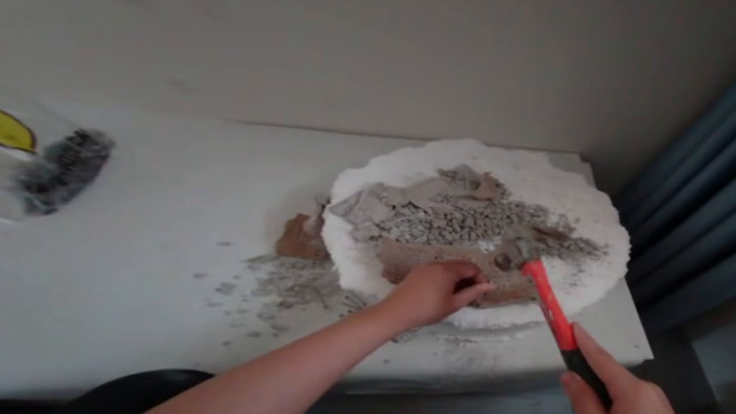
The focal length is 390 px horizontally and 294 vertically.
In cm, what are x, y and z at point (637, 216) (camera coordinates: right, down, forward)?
(60.1, 1.0, 78.0)

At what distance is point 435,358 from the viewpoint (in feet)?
1.594

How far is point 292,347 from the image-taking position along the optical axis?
0.350m

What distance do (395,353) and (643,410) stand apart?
353 millimetres

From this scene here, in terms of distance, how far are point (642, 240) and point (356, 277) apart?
0.642 metres

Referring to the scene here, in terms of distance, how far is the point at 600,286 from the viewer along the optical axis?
44.3 cm

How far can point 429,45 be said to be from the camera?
930 mm

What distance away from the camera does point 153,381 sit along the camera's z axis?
0.376 m

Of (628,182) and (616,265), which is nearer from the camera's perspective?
(616,265)

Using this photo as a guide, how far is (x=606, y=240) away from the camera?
0.501 meters

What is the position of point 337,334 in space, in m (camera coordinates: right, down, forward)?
(-0.031, 0.151, 0.361)

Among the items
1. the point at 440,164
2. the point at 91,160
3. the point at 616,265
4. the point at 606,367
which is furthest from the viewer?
the point at 91,160

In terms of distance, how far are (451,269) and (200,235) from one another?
42.1cm

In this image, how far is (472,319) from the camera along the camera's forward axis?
16.57 inches

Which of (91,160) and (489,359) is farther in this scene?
(91,160)

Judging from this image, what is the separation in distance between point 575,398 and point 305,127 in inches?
31.66

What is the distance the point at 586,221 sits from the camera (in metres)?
0.535

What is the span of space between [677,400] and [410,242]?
82.9 cm

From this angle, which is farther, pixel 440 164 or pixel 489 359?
pixel 440 164

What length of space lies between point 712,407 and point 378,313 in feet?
2.909

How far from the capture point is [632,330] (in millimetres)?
473

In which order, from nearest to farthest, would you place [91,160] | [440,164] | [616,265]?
1. [616,265]
2. [440,164]
3. [91,160]

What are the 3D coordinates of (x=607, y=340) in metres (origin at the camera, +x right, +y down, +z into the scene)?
(0.335, 0.253, 0.468)
